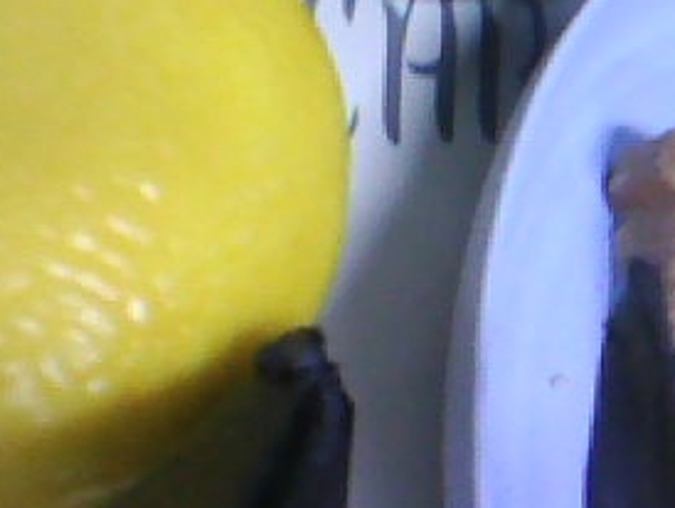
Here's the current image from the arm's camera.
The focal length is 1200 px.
The spot at pixel (x=631, y=487) further away than the spot at pixel (x=575, y=215)?
Answer:
Nope
Would you say the spot at pixel (x=388, y=336) sits under 50 cm away from the camera?
Answer:
Yep
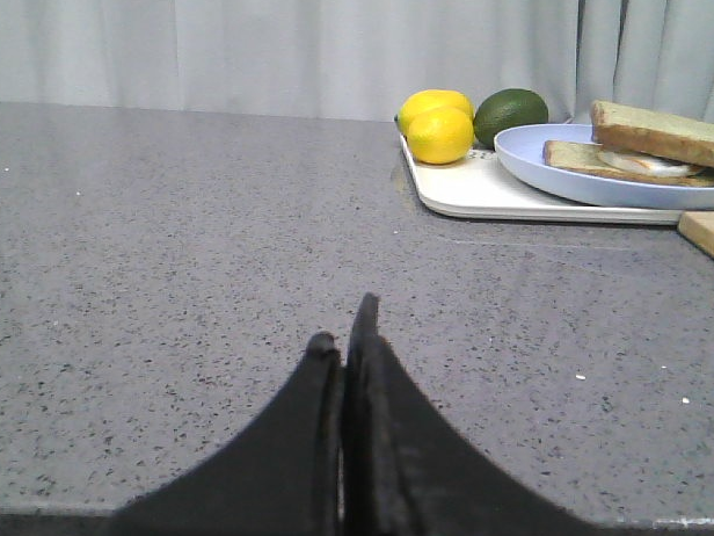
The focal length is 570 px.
The spot at pixel (x=182, y=425) further away than the bread located at (x=661, y=132)?
Answer:
Nope
Would you say the spot at pixel (x=511, y=107) sits under 100 cm away from the camera?
Answer:
Yep
